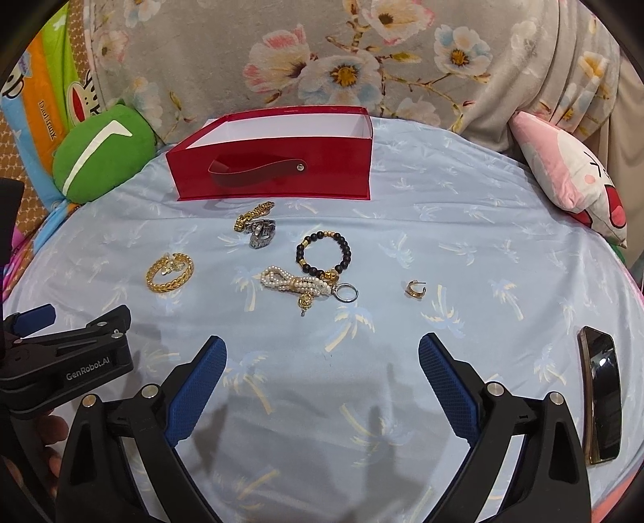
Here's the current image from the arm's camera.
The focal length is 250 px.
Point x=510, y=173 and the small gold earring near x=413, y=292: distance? approximately 52.2 cm
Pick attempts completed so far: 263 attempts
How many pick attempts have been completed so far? 263 attempts
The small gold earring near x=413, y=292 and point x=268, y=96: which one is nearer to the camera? the small gold earring near x=413, y=292
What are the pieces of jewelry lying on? A light blue patterned bedsheet
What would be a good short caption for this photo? Jewelry and a red box on a bed
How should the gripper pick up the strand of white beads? Gently, without pulling the strand
